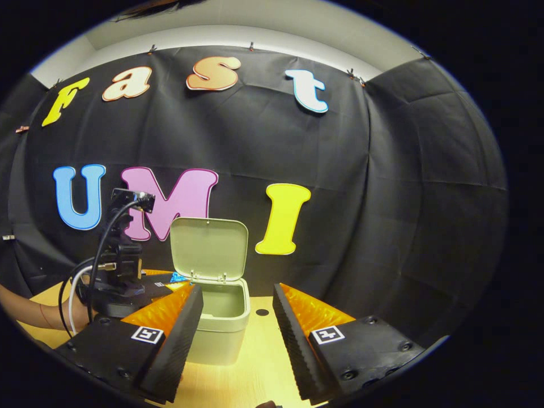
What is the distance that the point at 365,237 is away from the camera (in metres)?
0.686

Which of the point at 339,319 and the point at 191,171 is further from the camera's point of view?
the point at 191,171

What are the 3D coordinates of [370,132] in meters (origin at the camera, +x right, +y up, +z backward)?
(0.479, 0.374, -0.691)

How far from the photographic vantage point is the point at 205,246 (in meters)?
0.415

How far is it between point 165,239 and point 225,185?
1.008ft

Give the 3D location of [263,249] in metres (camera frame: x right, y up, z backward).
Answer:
(-0.027, -0.188, -0.650)

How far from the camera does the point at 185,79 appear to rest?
1.526ft

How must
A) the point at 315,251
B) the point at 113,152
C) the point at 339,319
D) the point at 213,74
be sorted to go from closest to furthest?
the point at 339,319
the point at 113,152
the point at 213,74
the point at 315,251

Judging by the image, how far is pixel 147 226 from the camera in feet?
1.691

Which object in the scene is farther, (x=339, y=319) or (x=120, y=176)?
(x=120, y=176)

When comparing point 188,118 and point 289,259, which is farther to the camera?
point 289,259

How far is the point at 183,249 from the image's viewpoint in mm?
404

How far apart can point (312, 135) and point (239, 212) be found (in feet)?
1.355

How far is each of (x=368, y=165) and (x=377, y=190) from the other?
0.419ft

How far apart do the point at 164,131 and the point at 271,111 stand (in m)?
0.378

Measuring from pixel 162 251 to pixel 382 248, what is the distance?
2.911 ft

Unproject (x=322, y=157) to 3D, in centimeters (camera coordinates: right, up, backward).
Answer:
(19.2, 19.6, -63.9)

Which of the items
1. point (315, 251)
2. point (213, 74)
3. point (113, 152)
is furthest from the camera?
point (315, 251)

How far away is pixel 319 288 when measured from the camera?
0.766 m

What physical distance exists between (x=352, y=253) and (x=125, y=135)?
1.039m

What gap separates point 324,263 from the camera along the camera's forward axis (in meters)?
0.744

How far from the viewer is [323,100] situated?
0.618m

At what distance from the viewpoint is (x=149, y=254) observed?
547 millimetres
